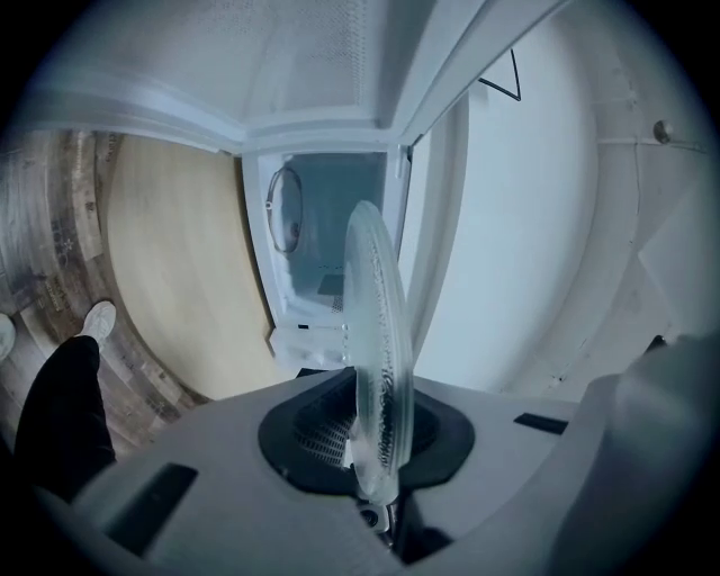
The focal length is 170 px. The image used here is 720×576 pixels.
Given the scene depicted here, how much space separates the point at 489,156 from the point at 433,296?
35.86 inches

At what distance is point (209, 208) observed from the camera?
0.551 feet

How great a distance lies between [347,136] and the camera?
15.3cm

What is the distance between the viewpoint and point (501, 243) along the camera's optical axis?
34.11 inches

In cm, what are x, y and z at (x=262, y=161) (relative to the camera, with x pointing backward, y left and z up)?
(-18.9, 13.9, 17.6)

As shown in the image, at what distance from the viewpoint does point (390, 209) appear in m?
0.222

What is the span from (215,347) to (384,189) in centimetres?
33.2

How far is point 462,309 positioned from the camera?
1.062m

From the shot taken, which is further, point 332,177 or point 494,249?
point 494,249

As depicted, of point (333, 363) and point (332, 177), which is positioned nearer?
point (333, 363)

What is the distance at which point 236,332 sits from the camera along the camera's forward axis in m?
0.252

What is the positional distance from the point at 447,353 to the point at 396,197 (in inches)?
55.61

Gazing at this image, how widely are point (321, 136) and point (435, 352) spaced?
56.94 inches

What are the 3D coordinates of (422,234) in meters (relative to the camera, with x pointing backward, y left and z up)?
(-0.980, -0.377, 0.311)

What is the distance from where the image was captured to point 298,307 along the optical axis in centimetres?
34.7

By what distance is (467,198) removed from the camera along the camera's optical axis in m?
0.768

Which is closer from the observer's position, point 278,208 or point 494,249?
point 278,208

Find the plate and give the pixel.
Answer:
(377, 336)
